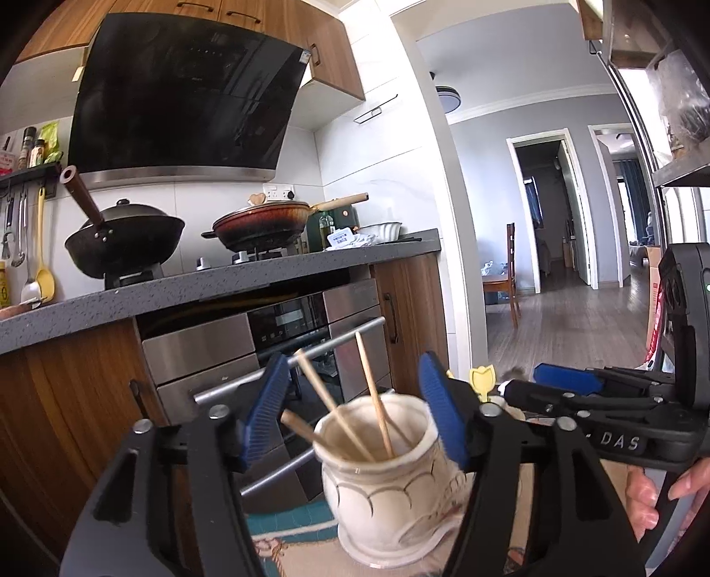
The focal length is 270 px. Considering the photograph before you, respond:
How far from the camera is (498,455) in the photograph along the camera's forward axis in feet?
0.182

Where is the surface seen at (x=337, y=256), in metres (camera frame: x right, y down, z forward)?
(-0.033, -0.078, 0.615)

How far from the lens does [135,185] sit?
0.710 meters

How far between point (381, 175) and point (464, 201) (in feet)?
1.304

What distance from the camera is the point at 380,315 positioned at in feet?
2.509

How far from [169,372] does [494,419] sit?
0.447m

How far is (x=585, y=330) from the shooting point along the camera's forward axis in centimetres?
154.1

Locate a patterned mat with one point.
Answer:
(289, 528)

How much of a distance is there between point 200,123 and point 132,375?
0.890 meters

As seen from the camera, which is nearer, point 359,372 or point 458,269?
point 359,372

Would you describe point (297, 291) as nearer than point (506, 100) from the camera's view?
Yes

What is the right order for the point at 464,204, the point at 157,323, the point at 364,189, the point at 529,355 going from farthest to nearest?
the point at 529,355 → the point at 364,189 → the point at 464,204 → the point at 157,323

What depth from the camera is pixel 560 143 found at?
253.9 cm

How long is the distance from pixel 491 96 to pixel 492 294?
2597 millimetres

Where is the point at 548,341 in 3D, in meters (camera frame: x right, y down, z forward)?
(1.423, 0.368, 1.584)

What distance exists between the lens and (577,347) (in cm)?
134.6

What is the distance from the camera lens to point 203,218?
0.930 m

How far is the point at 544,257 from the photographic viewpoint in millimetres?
3734

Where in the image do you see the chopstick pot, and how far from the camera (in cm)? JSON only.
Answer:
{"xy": [391, 479], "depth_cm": 13.0}
